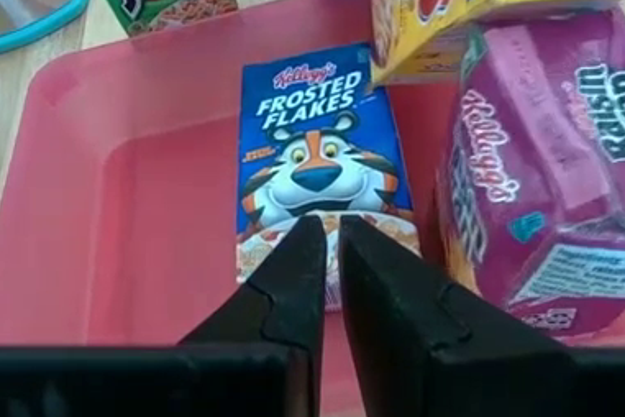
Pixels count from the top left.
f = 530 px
To hold on to the part of the pink bag-box at (x=110, y=268) with a single half-width crop, which side should I cut away, right or left?
Answer:
right
If the pink bag-box at (x=110, y=268) were shoved to the left across the picture, would it head toward the edge or the middle?
Answer:
the edge
